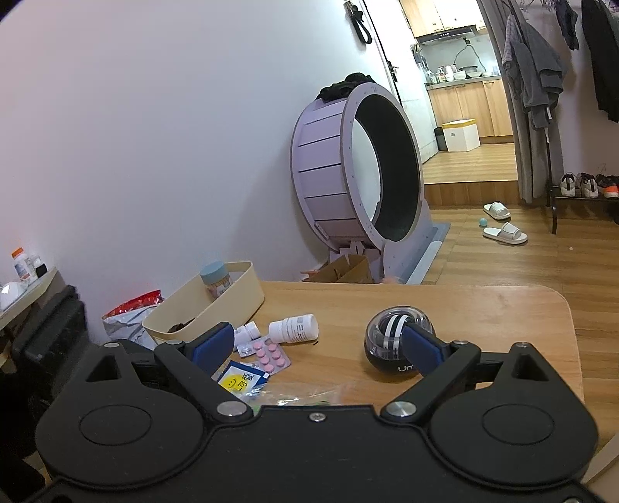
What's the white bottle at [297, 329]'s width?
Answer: 3.2 cm.
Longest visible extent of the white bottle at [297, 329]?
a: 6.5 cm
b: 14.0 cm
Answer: a
